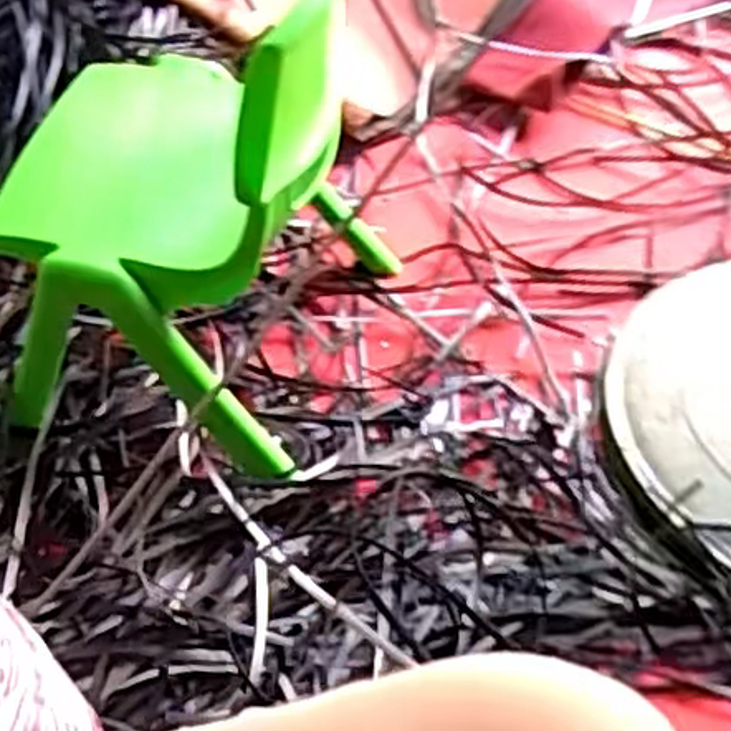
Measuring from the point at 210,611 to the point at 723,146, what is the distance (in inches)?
35.04

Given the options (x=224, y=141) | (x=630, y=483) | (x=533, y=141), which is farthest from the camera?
(x=533, y=141)

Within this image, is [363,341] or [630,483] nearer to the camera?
[630,483]

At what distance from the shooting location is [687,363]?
1114 mm

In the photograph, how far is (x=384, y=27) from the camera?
1417 millimetres

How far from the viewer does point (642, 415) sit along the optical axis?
107.8cm

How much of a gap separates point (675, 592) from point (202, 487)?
0.431 meters

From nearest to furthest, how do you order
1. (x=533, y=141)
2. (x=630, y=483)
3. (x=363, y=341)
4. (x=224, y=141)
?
(x=224, y=141) → (x=630, y=483) → (x=363, y=341) → (x=533, y=141)

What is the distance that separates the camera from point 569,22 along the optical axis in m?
1.404

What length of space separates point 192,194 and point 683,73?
88.0 cm

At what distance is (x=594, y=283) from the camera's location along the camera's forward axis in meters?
1.238

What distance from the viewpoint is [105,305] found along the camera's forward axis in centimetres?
86.4

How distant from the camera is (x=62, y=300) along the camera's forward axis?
88.2cm

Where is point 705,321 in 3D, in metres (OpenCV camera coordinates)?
(0.353, -0.047, 1.160)

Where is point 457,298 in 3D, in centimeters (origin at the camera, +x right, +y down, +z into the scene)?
(10.2, -7.7, 121.1)

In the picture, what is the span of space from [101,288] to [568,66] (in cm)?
78.7

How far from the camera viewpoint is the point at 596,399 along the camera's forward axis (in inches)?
44.39

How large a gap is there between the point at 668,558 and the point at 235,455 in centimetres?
40.1

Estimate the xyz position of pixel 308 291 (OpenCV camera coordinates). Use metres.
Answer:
(-0.067, -0.085, 1.201)

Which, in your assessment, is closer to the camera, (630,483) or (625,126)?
(630,483)

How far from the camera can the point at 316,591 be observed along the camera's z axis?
939 mm

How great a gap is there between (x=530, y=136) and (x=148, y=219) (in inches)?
27.24

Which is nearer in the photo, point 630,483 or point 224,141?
point 224,141
